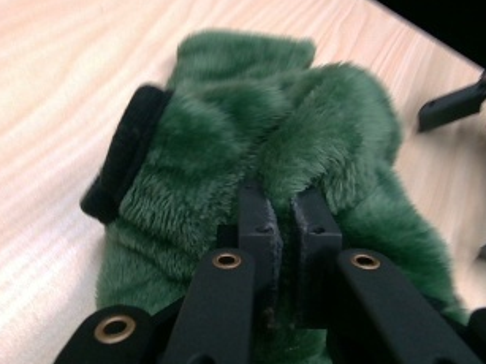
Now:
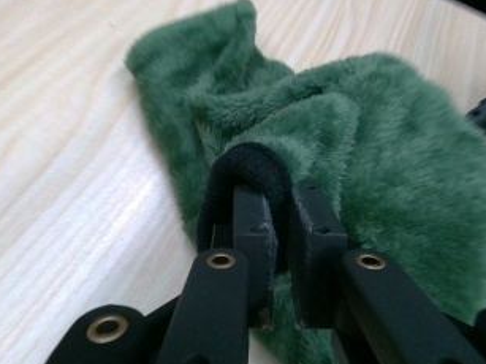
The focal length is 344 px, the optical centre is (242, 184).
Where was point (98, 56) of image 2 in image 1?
[85, 33]
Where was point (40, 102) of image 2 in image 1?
[16, 66]
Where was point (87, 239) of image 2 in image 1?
[39, 203]
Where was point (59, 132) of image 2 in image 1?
[30, 97]
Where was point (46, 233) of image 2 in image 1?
out of view
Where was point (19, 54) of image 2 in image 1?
[4, 19]
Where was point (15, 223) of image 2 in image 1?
out of view
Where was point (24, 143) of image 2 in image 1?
out of view
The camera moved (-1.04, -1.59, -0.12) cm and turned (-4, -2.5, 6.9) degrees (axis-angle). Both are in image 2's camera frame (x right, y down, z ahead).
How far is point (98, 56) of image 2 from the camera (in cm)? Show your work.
Same point in image 1: (85, 33)
Lens distortion: small
Corrected for the turn = (85, 33) rotated by (4, 2.5, -6.9) degrees = (80, 26)
Shift in y = 26 - 56 = -30 px
Pixels from centre = 26 - 184 = -158 px
Depth = (focal length * move down - pixels from centre * move ahead) / shift = (344 * (-1.59) - (-158) * (-0.12)) / (-30) = (-546.96 - 18.96) / (-30) = -565.92 / (-30) = 18.9 cm
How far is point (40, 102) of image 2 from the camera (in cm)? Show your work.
Same point in image 1: (16, 66)
Lens distortion: small
Corrected for the turn = (16, 66) rotated by (4, 2.5, -6.9) degrees = (18, 70)
Shift in y = 70 - 102 = -32 px
Pixels from centre = 70 - 184 = -114 px
Depth = (focal length * move down - pixels from centre * move ahead) / shift = (344 * (-1.59) - (-114) * (-0.12)) / (-32) = (-546.96 - 13.68) / (-32) = -560.64 / (-32) = 17.5 cm
